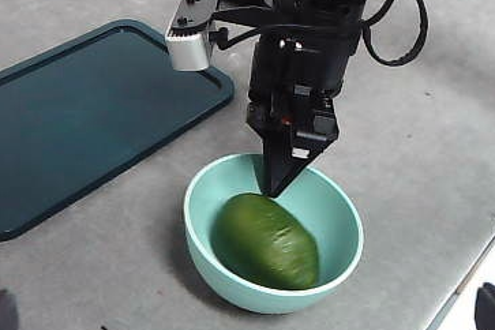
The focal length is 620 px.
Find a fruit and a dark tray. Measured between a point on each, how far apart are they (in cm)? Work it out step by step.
Fruit: pixel (267, 239), depth ~ 40.7 cm
Dark tray: pixel (62, 120), depth ~ 53.0 cm
Gap in the image plane ~ 19.2 cm
Depth gap = 53.0 - 40.7 = 12.3 cm
Distance = sqrt(gap in the image plane**2 + depth gap**2) = sqrt(19.2**2 + 12.3**2) = 22.8 cm
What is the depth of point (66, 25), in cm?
64.1
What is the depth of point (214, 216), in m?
0.449
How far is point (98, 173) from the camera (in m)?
0.490
